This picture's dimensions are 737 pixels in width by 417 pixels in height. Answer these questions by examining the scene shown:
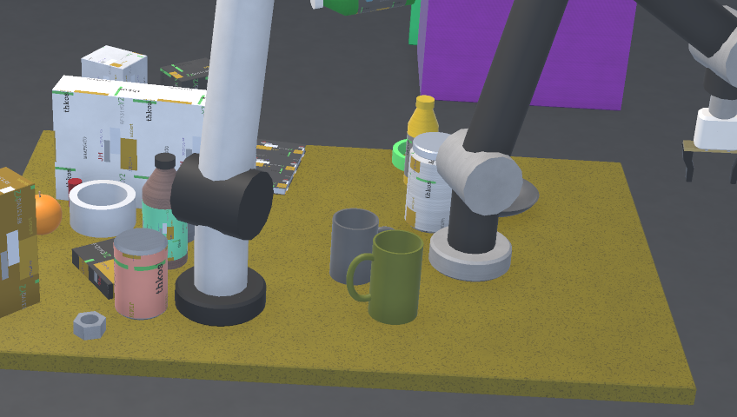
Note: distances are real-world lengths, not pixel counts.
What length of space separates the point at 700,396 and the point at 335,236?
1.436 meters

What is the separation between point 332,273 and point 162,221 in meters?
0.261

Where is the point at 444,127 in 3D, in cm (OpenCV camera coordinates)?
(22.9, -24.4, 454.6)

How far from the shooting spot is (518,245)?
2.360 metres

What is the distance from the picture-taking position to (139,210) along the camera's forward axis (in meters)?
2.385

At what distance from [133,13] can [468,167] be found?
326.9 cm

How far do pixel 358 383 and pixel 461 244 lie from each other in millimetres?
323

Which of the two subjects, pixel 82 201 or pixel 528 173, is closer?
pixel 82 201

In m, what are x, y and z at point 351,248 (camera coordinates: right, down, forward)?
(-0.025, 0.057, 2.191)

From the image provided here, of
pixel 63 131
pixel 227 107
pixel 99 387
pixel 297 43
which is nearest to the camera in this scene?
pixel 227 107

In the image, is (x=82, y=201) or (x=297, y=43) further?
(x=297, y=43)

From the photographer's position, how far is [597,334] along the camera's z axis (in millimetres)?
2139

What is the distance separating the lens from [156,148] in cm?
233.8

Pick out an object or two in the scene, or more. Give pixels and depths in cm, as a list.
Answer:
- jar [427,186]: 233.5 cm

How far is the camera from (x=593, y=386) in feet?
6.672

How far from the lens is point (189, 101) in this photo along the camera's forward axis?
2306 millimetres

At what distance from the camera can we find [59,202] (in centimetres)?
239.2

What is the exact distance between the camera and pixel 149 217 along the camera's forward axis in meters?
2.192
